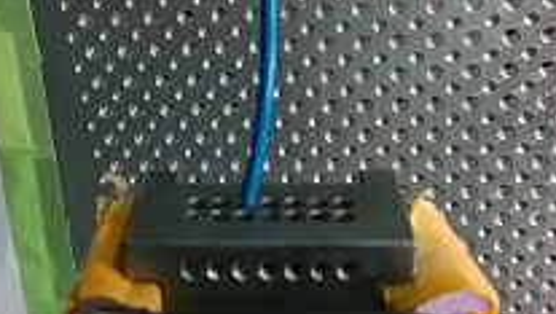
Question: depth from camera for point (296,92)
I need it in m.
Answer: 0.476

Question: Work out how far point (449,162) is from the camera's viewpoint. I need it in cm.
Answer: 48.9

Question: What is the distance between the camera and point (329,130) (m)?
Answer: 0.488

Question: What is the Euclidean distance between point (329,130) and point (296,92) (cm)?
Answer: 3.2

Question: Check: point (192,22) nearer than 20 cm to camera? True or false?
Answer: False

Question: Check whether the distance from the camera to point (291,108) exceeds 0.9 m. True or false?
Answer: False

